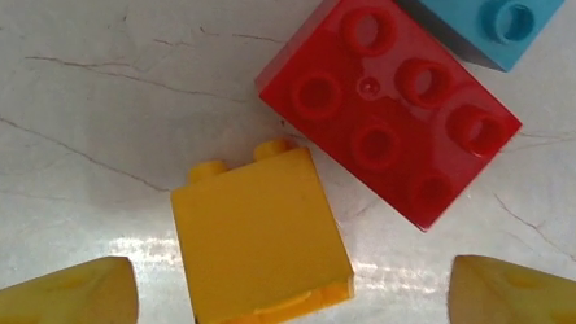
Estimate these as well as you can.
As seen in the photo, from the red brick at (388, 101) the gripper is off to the left.
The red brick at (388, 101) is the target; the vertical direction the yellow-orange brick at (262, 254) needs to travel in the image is up.
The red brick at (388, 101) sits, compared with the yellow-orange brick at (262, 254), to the right in the photo.
